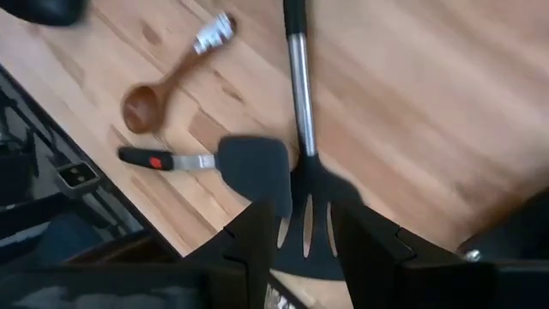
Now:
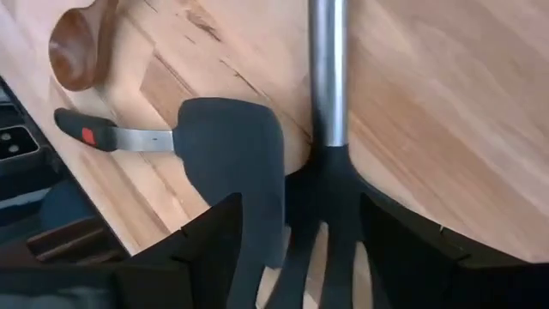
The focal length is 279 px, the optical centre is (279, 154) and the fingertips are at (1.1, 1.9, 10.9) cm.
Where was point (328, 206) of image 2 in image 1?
[311, 186]
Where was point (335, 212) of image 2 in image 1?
[316, 188]
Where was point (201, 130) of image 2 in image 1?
[236, 155]
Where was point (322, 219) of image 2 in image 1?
[309, 192]
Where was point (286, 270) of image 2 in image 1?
[292, 223]
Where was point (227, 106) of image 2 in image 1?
[255, 141]
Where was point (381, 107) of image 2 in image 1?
[331, 134]
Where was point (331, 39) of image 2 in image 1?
[305, 103]
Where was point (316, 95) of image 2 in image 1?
[299, 130]
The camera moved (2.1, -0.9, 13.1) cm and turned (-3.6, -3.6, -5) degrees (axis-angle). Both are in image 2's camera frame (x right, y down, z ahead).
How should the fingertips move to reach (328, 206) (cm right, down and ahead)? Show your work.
Match in image 1: (311, 186)
Lens distortion: small
With the camera's turn undone = (311, 186) rotated by (3.6, 3.6, 5) degrees = (326, 172)
Parallax in y = 172 − 206 = -34 px
Pixels from centre = 172 − 154 = 18 px
Depth = (focal length × move down − pixels from centre × move ahead) / parallax = (279 × (-0.9) − 18 × 13.1) / (-34) = (-251.1 − 235.8) / (-34) = -486.9 / (-34) = 14.3 cm
Right of the camera = (x − centre x) × depth / focal length = (328 − 279) × 14.3 / 279 = 2.5 cm
Down from the camera = (y − centre y) × depth / focal length = (206 − 154) × 14.3 / 279 = 2.7 cm
From the fingertips = (right, down, depth) − fingertips = (2.5, 2.7, 14.3) − (1.1, 1.9, 10.9) = (1.4, 0.8, 3.4) cm
Between the fingers? no
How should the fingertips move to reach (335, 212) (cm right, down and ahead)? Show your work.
Match in image 1: (316, 188)
Lens distortion: small
With the camera's turn undone = (316, 188) rotated by (3.6, 3.6, 5) degrees = (331, 174)
Parallax in y = 174 − 212 = -38 px
Pixels from centre = 174 − 154 = 20 px
Depth = (focal length × move down − pixels from centre × move ahead) / parallax = (279 × (-0.9) − 20 × 13.1) / (-38) = (-251.1 − 262) / (-38) = -513.1 / (-38) = 13.5 cm
Right of the camera = (x − centre x) × depth / focal length = (335 − 279) × 13.5 / 279 = 2.7 cm
Down from the camera = (y − centre y) × depth / focal length = (212 − 154) × 13.5 / 279 = 2.8 cm
From the fingertips = (right, down, depth) − fingertips = (2.7, 2.8, 13.5) − (1.1, 1.9, 10.9) = (1.6, 0.9, 2.6) cm
Between the fingers? no
